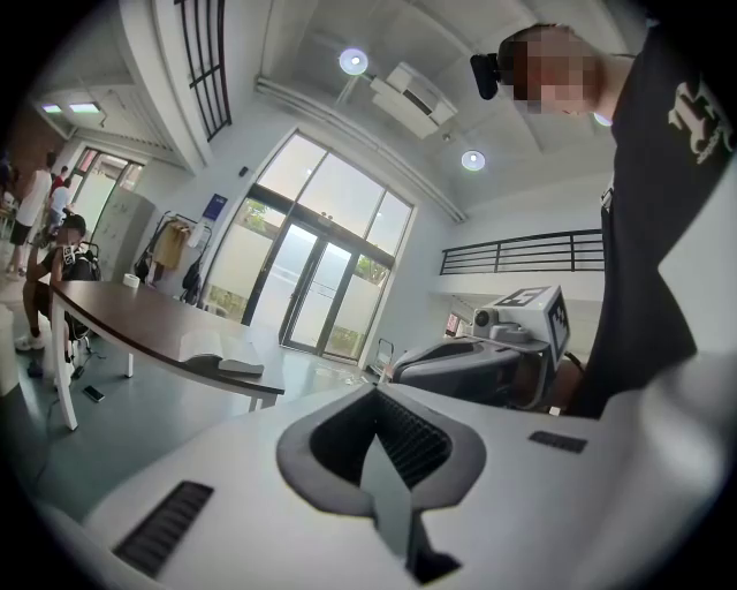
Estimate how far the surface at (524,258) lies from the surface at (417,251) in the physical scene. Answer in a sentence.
Taking depth into account, the surface at (417,251) and the surface at (524,258) are 2.46 m apart.
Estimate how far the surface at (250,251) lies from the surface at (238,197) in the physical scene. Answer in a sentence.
Taking depth into account, the surface at (238,197) and the surface at (250,251) are 1.03 m apart.
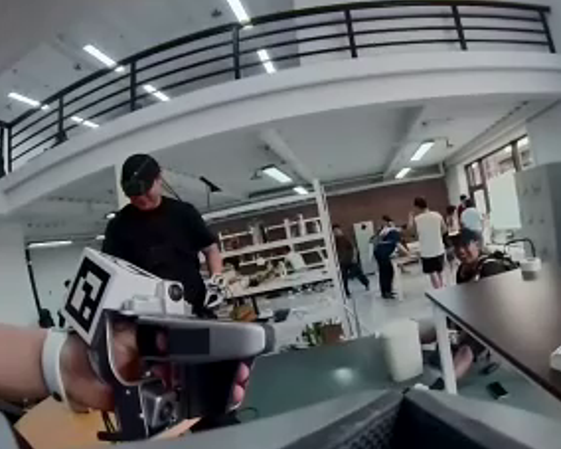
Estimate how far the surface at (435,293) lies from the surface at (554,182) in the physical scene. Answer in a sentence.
Taking depth into account, the surface at (554,182) and the surface at (435,293) are 3.15 m apart.
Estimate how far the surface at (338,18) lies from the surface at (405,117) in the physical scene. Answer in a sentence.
Taking depth into account, the surface at (405,117) and the surface at (338,18) are 1.71 m apart.
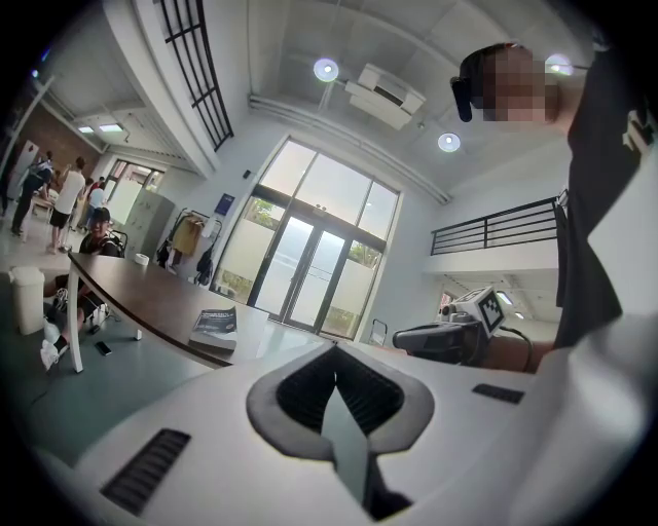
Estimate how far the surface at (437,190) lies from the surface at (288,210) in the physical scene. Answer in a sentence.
Taking depth into account, the surface at (288,210) and the surface at (437,190) are 4.21 m apart.
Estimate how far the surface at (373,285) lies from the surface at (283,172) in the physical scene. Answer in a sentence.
Taking depth into account, the surface at (283,172) and the surface at (373,285) are 3.65 m apart.
